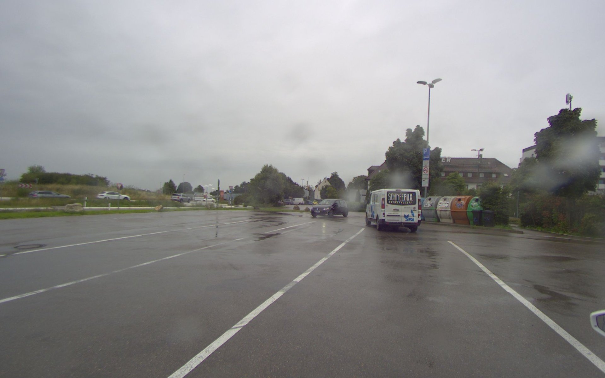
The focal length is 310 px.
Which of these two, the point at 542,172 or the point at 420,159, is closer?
the point at 542,172

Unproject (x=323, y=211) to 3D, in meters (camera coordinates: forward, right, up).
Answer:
(24.58, 1.45, -1.57)

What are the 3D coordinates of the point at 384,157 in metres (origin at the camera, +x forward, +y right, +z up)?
(27.32, 7.05, 2.83)

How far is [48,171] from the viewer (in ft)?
203

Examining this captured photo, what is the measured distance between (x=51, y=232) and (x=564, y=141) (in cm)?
2476

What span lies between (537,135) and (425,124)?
280 inches

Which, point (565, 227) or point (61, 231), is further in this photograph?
point (565, 227)

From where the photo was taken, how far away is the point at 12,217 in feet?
45.0

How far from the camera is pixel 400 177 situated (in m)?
25.9

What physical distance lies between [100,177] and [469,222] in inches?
3005

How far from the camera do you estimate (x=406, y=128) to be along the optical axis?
2782 cm

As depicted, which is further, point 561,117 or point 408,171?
point 408,171

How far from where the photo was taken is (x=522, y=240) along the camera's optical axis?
11681 mm

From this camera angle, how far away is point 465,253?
828cm

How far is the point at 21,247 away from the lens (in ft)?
26.1

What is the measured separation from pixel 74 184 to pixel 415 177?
6443 centimetres

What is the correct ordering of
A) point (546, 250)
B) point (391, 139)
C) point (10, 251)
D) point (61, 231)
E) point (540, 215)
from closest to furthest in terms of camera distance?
point (10, 251)
point (546, 250)
point (61, 231)
point (540, 215)
point (391, 139)

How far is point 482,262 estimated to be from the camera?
17.8 meters

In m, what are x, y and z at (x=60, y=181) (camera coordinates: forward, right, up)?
(61.18, -48.19, 1.78)

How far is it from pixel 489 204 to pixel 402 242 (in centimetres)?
732

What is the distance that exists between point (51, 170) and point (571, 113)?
8027 cm

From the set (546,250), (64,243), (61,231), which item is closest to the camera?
(64,243)

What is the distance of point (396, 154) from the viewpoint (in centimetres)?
2628
